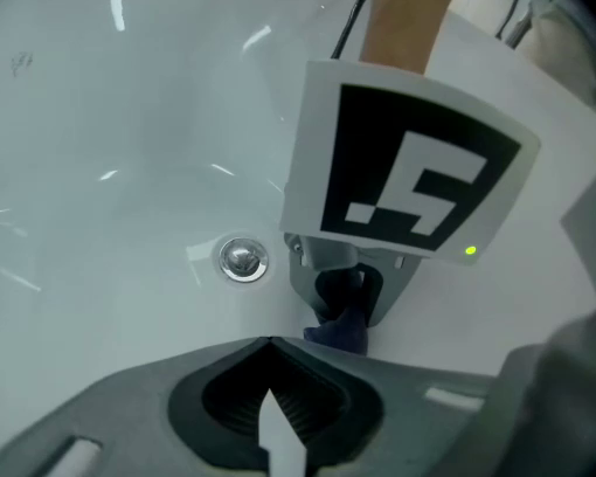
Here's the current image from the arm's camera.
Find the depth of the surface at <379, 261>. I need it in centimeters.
11.6

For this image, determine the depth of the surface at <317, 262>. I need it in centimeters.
9.8

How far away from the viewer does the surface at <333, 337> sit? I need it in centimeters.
12.7

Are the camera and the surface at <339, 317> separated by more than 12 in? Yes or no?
No

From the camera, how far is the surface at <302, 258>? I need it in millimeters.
122

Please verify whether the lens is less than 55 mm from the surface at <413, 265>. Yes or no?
No

